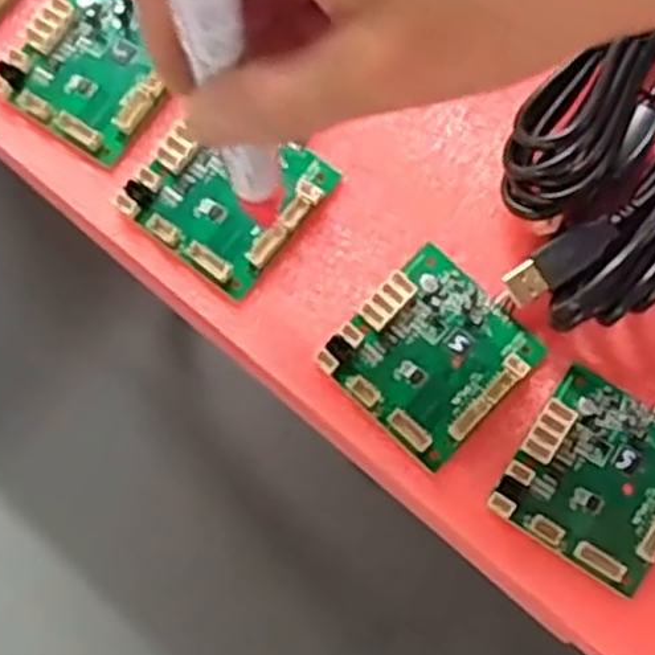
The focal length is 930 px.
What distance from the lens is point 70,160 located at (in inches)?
13.78

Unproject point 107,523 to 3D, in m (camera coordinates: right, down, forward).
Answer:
(-0.217, 0.195, 0.942)

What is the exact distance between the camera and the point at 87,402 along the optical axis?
1.014 m

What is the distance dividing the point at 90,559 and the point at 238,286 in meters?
0.656

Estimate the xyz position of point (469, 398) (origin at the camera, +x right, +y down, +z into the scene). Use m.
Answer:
(0.049, 0.025, 0.316)

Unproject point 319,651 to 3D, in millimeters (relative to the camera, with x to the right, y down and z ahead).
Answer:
(-7, 321, 918)

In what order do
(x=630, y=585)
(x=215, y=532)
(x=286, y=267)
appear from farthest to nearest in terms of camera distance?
1. (x=215, y=532)
2. (x=286, y=267)
3. (x=630, y=585)

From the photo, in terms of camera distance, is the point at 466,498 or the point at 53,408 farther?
the point at 53,408

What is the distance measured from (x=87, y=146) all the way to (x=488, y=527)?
0.647ft

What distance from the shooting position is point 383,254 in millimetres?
333

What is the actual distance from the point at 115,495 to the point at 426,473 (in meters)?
0.708

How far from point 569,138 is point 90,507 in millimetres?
754

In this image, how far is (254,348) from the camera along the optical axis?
32.9cm

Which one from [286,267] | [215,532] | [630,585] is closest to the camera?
[630,585]

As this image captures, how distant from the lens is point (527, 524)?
0.305m

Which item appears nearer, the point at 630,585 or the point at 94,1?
the point at 630,585

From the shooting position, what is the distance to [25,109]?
352 millimetres

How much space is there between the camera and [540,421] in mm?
310

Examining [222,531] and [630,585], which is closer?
[630,585]

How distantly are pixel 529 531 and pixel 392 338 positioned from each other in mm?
80

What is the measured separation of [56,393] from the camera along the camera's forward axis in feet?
3.308

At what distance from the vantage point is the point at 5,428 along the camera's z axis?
3.154 feet

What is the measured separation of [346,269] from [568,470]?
0.105 m
